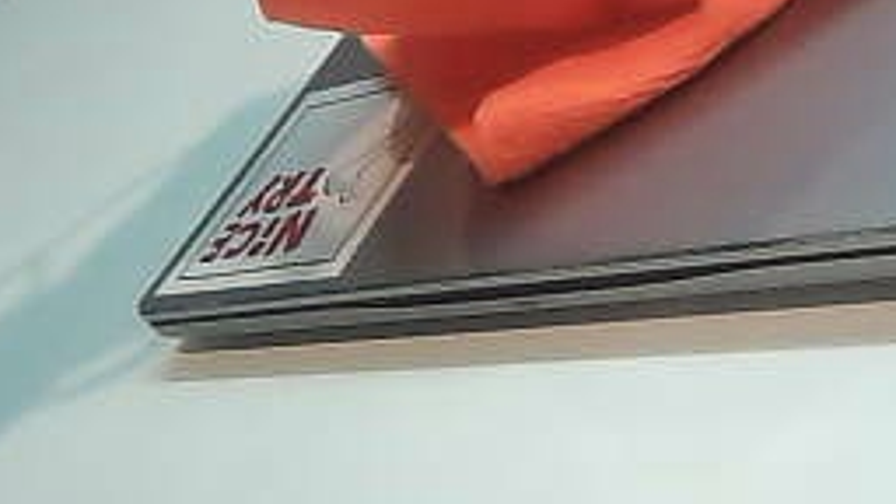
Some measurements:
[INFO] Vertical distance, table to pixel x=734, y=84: 0.7 inches
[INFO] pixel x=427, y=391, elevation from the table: 0.0 inches
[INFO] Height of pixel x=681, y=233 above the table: 0.7 inches
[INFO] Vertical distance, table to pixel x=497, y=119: 1.4 inches
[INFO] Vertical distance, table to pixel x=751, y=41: 0.7 inches
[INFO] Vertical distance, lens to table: 7.7 inches
